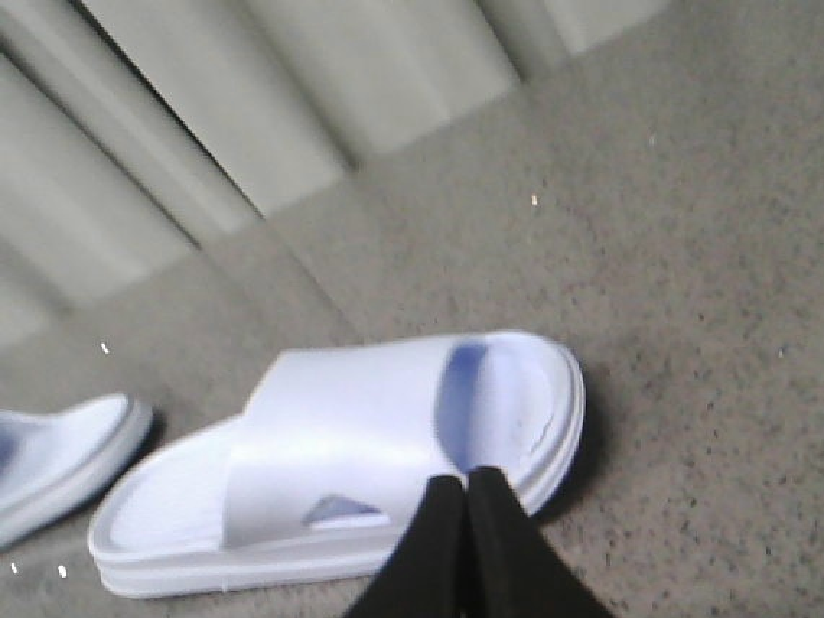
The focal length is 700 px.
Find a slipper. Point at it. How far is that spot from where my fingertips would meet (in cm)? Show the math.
Where the fingertips would meet: at (471, 523), depth: about 11.7 cm
Slipper: at (299, 490), depth: about 24.6 cm
Forward = object depth - fingertip depth = 24.6 - 11.7 = 12.9 cm
Right of the fingertips: about -5.9 cm
Down from the fingertips: about 2.3 cm
Straight-line distance = sqrt(forward^2 + right^2 + down^2) = sqrt(12.9^2 + (-5.9)^2 + 2.3^2) = 14.4 cm
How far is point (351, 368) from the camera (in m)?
0.278
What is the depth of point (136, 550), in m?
0.306
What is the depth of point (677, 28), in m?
0.494
